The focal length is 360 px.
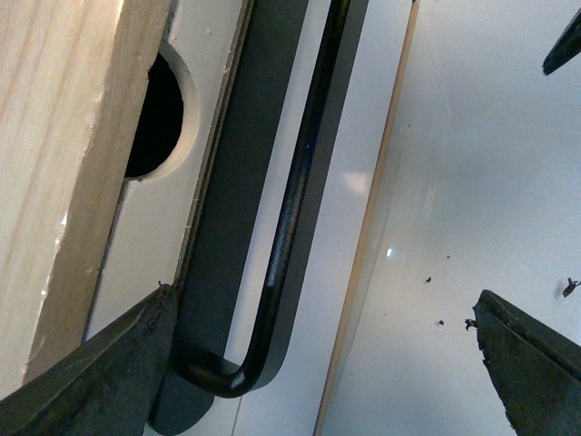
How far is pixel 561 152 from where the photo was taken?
0.726ft

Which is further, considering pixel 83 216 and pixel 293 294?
pixel 293 294

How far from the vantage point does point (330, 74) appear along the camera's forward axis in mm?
107

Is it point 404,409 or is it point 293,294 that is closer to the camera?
point 293,294

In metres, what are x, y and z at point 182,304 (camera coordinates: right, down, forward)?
(-0.034, 0.026, 0.113)

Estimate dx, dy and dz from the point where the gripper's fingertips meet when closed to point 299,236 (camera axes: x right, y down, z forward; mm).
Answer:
(-6, -17, 5)

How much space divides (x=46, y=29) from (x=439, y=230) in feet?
0.77

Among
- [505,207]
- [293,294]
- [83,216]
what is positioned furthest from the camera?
[505,207]

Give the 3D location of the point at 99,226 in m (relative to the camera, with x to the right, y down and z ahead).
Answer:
(-0.049, 0.001, 0.092)

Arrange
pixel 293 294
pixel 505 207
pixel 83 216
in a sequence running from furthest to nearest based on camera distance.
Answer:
1. pixel 505 207
2. pixel 293 294
3. pixel 83 216

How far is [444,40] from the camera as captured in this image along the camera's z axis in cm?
27.0

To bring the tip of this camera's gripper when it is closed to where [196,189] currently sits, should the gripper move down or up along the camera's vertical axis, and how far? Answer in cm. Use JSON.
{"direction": "up", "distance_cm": 3.2}

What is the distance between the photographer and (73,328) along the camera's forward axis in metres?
0.09

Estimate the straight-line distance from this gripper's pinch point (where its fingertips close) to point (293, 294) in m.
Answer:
0.01

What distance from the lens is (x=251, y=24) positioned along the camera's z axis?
0.382 ft

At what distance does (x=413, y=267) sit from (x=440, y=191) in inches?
2.24

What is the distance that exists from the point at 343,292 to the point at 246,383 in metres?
0.16

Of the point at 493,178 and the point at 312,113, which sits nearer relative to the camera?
the point at 312,113

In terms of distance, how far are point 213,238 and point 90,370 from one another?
58 millimetres

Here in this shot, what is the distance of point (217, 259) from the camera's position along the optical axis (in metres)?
0.12

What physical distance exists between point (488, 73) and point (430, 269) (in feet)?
0.47

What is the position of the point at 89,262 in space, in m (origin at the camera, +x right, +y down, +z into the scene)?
(-0.051, 0.010, 0.092)

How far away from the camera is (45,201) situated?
9.1 cm

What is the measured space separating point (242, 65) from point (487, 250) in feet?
0.64

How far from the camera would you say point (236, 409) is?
16.1 centimetres

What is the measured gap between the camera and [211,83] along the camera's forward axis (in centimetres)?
11.3

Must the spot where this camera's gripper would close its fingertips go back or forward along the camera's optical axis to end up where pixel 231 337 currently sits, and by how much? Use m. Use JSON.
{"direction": "forward", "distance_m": 0.031}
